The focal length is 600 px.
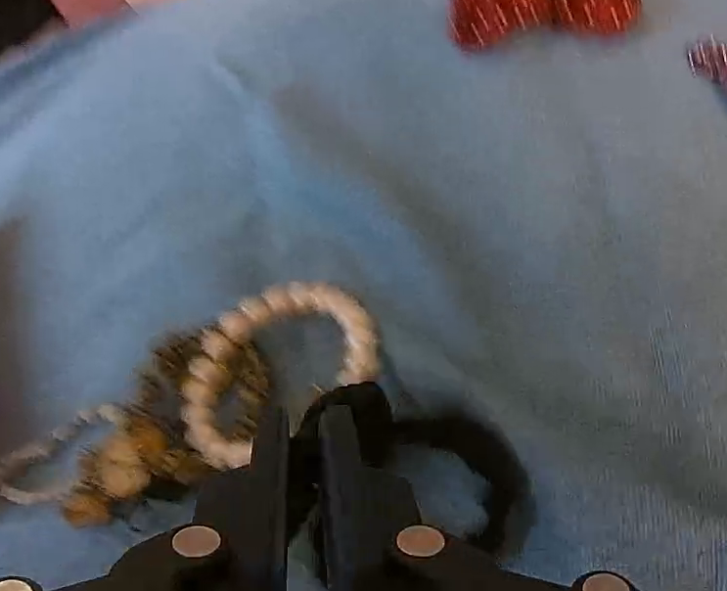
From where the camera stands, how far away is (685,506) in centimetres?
12.8

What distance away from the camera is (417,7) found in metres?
0.296

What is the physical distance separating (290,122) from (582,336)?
178 millimetres

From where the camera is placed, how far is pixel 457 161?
223mm

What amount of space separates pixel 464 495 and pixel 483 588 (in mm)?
85

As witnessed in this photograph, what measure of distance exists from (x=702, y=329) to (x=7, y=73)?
62.5 centimetres

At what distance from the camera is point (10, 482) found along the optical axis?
0.223 meters

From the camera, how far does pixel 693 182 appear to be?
17.6 centimetres

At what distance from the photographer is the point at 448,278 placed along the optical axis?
19.7cm

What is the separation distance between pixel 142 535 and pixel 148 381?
5.8cm

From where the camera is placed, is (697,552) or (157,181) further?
(157,181)

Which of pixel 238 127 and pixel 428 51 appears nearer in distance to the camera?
pixel 428 51

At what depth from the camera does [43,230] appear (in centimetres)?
32.6

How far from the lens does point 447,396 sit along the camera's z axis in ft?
0.569

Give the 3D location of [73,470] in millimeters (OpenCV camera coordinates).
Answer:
(-114, 71, 213)

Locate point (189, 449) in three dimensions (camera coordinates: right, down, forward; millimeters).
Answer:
(-56, 51, 187)

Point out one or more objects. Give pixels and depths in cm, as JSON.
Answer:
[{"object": "black scrunchie", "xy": [462, 454], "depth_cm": 15.2}]

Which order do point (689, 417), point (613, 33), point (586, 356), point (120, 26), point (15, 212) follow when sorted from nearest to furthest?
point (689, 417), point (586, 356), point (613, 33), point (15, 212), point (120, 26)
